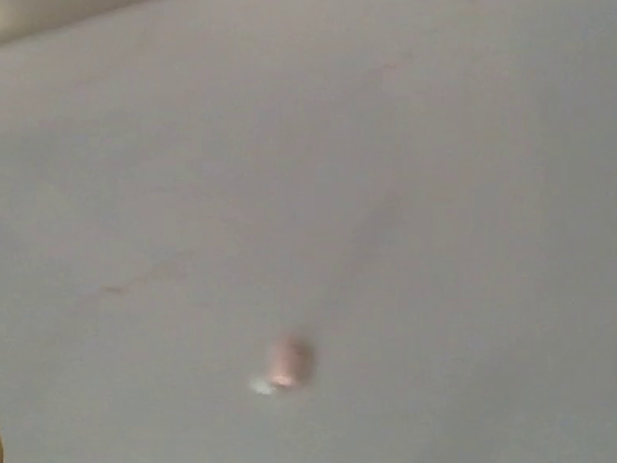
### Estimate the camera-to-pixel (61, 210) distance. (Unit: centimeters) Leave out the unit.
38.3

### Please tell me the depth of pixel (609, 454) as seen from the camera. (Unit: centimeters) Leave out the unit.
22.6

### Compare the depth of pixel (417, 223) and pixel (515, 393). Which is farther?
pixel (417, 223)

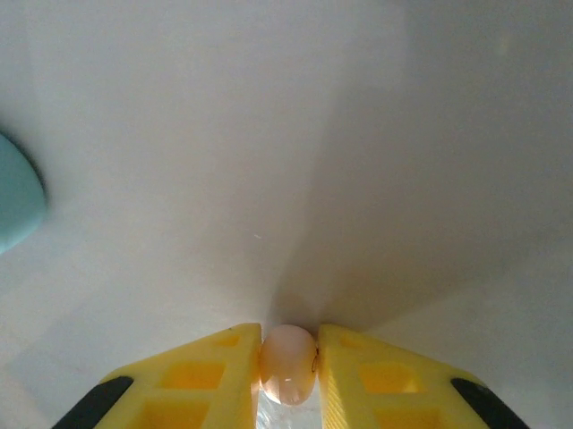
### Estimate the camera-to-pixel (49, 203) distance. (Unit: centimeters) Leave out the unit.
10.7

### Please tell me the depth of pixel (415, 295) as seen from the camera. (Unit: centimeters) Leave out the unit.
7.3

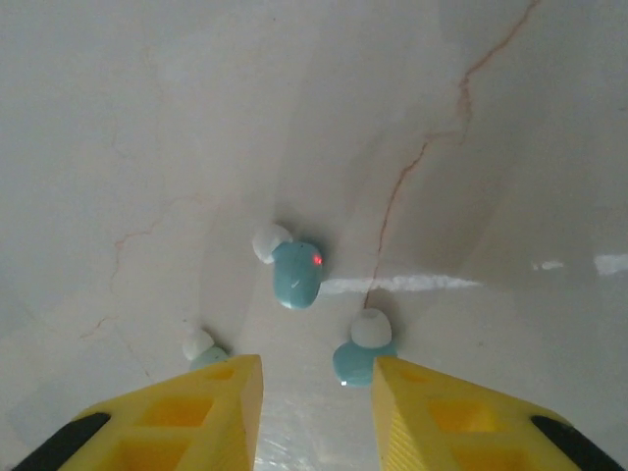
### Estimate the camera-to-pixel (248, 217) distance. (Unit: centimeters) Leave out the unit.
12.4

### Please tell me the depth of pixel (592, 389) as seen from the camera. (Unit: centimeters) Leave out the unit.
10.5

